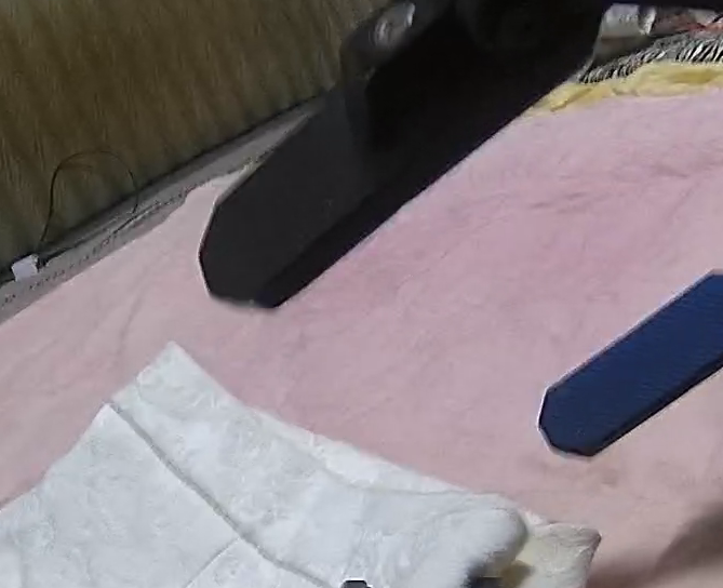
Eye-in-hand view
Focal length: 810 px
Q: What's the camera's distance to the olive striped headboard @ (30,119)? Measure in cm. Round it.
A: The olive striped headboard @ (30,119) sits about 160 cm away.
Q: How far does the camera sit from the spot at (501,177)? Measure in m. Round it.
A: That's 0.51 m.
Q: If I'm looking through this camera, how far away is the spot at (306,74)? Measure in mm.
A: It's 2030 mm away.
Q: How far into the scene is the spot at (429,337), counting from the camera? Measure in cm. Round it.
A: Looks like 32 cm.
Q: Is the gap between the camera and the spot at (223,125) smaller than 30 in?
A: No.
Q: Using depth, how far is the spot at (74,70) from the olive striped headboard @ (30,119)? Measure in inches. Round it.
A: 6 in
